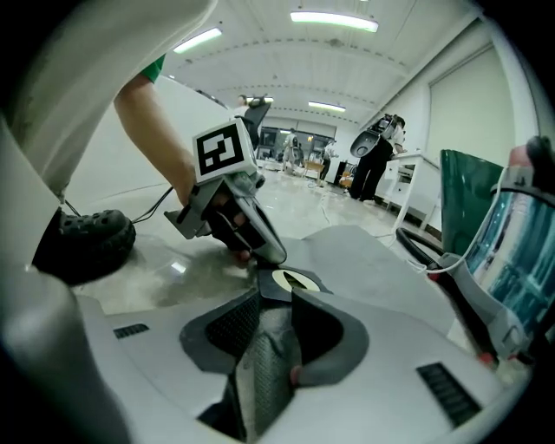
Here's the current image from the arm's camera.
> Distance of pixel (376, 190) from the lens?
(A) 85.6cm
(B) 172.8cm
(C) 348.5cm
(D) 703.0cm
B
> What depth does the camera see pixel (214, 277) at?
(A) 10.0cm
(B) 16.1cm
B
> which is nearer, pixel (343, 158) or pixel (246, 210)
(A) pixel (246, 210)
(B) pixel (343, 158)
A
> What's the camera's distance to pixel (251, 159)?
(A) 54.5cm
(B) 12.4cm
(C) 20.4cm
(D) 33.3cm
B
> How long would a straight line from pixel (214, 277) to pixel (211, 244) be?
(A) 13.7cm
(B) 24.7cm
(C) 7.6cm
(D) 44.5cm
C
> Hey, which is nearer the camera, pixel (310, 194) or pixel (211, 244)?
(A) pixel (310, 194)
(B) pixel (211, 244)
B
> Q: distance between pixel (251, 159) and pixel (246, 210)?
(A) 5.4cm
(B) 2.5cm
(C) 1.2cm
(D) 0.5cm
A
